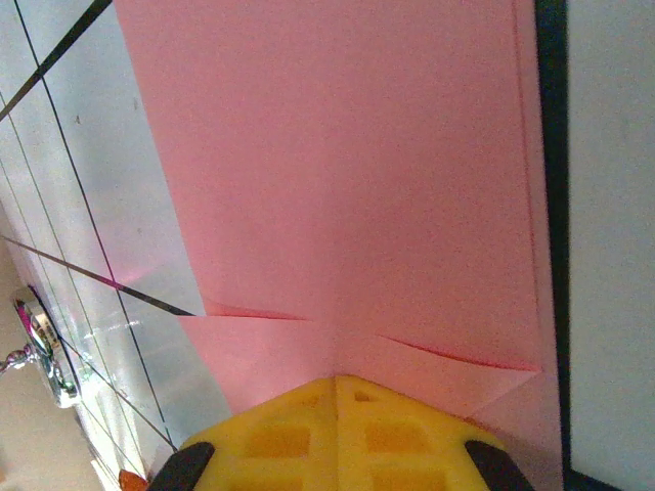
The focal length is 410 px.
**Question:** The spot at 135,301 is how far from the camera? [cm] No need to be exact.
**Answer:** approx. 19 centimetres

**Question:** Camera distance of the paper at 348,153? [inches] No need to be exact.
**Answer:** approx. 3 inches

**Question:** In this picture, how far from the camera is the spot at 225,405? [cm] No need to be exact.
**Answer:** approx. 15 centimetres

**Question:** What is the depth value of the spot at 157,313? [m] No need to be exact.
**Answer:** approx. 0.17 metres

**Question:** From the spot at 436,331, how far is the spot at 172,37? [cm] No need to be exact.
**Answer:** approx. 9 centimetres

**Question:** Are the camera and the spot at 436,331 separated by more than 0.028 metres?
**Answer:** yep

